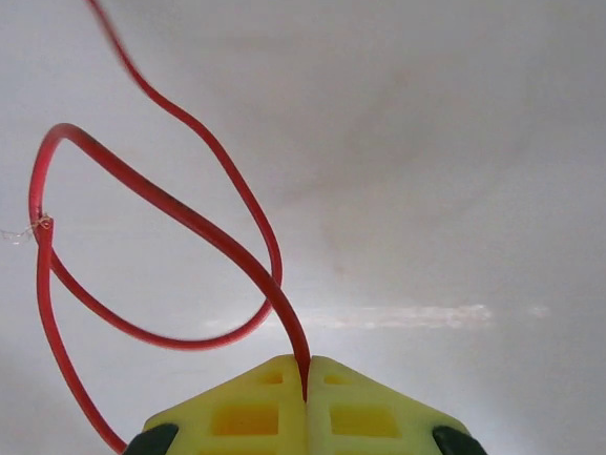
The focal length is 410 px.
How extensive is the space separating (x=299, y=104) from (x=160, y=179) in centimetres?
6.9

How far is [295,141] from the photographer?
16.1 centimetres

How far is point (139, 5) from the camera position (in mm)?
161

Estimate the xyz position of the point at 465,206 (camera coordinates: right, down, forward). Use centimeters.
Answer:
(6.0, -0.8, 15.3)

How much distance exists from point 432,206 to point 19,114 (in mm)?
185

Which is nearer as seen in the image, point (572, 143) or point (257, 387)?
point (257, 387)

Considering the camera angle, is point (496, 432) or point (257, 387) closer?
point (257, 387)

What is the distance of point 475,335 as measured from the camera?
0.539ft

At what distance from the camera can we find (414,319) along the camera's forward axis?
0.553 ft

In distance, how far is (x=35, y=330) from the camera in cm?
21.7

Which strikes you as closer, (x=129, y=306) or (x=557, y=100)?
(x=557, y=100)

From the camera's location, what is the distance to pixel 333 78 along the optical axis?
0.498ft

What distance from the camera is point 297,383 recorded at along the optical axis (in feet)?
0.26

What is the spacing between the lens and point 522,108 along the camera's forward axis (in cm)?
14.1

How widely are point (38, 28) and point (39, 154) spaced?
5.3 cm

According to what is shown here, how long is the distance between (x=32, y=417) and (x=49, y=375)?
36 millimetres

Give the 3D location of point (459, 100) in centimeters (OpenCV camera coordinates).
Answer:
(5.5, -4.4, 14.4)

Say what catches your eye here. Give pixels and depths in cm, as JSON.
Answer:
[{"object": "table", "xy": [469, 138], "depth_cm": 14.7}]
